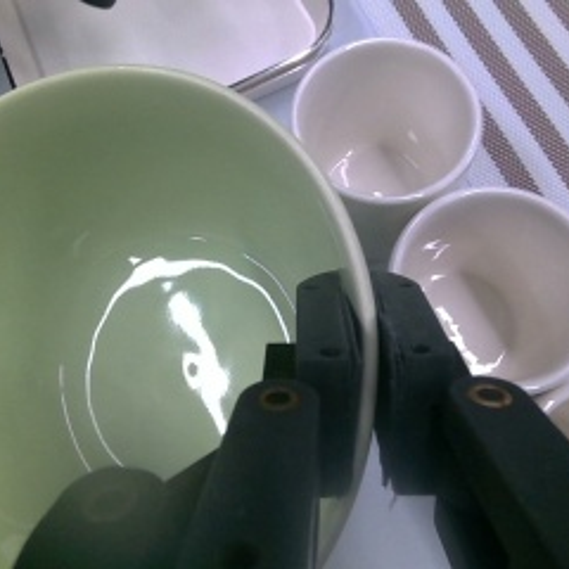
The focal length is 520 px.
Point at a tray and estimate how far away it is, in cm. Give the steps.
Location: (245, 41)
Edge pixels: (1, 48), (318, 48)
Span in pixels = 318 - 1 = 317 px
Physical span ≈ 16.3 cm
Depth = focal length × physical span / span in pixels = 520 × 16.3 / 317 = 26.7 cm
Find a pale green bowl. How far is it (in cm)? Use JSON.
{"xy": [91, 243], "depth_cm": 14.8}
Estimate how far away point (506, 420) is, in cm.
6.4
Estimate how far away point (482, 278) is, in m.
0.21
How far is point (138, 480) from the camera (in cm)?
5.7
